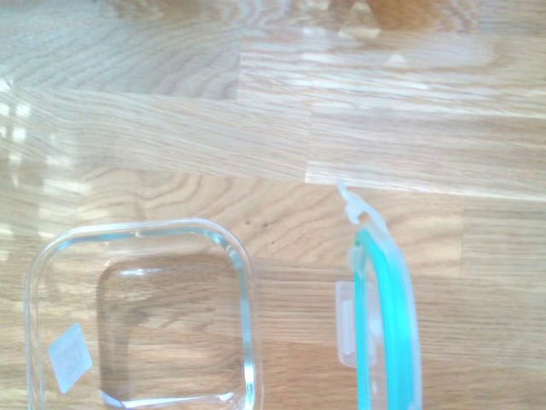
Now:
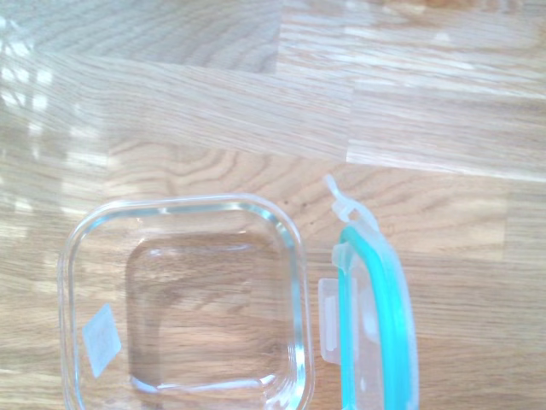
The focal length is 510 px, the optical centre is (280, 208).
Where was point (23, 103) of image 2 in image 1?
[4, 135]
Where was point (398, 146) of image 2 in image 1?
[355, 166]
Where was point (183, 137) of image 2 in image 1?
[150, 162]
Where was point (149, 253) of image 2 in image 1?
[119, 274]
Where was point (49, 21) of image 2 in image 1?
[28, 58]
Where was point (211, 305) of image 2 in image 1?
[177, 323]
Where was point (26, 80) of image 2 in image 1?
[6, 114]
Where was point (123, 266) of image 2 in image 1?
[94, 286]
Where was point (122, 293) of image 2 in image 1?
[93, 312]
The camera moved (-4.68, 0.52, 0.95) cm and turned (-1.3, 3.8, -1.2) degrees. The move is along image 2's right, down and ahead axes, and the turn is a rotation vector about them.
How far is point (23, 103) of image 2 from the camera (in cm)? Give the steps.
Match in image 1: (4, 135)
Lens distortion: small
Corrected for the turn = (4, 135) rotated by (1.3, -3.8, 1.2) degrees = (-41, 114)
Parallax in x = -41 - 23 = -64 px
Pixels from centre = -41 - 280 = -321 px
Depth = (focal length * move right - pixels from centre * move ahead) / parallax = (510 * (-4.68) - (-321) * 0.95) / (-64) = (-2386.8 - (-304.95)) / (-64) = -2081.85 / (-64) = 32.5 cm
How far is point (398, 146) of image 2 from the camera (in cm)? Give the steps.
Match in image 1: (355, 166)
Lens distortion: small
Corrected for the turn = (355, 166) rotated by (1.3, -3.8, 1.2) degrees = (322, 156)
Parallax in x = 322 - 398 = -76 px
Pixels from centre = 322 - 280 = 42 px
Depth = (focal length * move right - pixels from centre * move ahead) / parallax = (510 * (-4.68) - 42 * 0.95) / (-76) = (-2386.8 - 39.9) / (-76) = -2426.7 / (-76) = 31.9 cm
